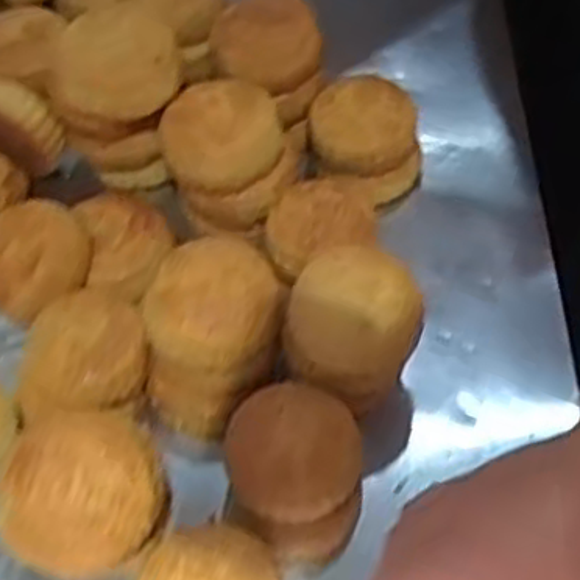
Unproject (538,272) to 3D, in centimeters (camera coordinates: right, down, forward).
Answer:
(15.5, -1.1, 59.8)

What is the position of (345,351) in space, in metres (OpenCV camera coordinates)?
(0.029, 0.031, 0.503)

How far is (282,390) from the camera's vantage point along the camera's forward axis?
20.24 inches

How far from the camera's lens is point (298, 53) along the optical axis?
600 millimetres

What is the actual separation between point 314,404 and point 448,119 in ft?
0.84

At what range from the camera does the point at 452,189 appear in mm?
643

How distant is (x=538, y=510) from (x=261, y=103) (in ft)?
1.01

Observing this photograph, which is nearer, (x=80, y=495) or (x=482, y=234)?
(x=80, y=495)

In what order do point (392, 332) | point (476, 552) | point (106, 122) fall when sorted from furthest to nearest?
point (106, 122), point (392, 332), point (476, 552)

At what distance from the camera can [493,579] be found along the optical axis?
1.312 feet

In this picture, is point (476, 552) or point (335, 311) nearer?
point (476, 552)

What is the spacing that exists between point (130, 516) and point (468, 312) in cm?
26.3

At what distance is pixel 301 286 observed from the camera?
50.7 centimetres

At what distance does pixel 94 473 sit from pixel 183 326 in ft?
0.33

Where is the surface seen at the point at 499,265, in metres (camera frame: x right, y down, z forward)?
(0.133, -0.015, 0.609)

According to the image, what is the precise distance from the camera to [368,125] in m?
0.61

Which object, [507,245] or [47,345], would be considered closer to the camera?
[47,345]

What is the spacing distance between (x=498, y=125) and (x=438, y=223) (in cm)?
8.7

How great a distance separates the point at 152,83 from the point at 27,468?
24.4 cm

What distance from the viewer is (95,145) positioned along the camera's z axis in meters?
0.62

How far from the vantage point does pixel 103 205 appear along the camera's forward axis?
24.05 inches

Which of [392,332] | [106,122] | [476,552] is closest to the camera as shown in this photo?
[476,552]

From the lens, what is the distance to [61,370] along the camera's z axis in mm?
536
